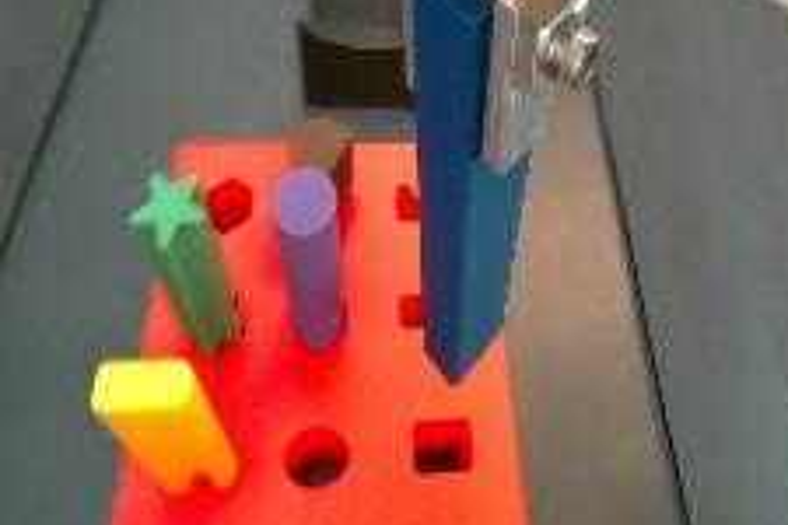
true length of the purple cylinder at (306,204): 3.9 inches
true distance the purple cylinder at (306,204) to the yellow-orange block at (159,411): 3.8 inches
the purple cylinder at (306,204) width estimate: 1.1 inches
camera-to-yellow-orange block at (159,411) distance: 9.0 inches
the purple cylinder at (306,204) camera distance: 10.9 inches
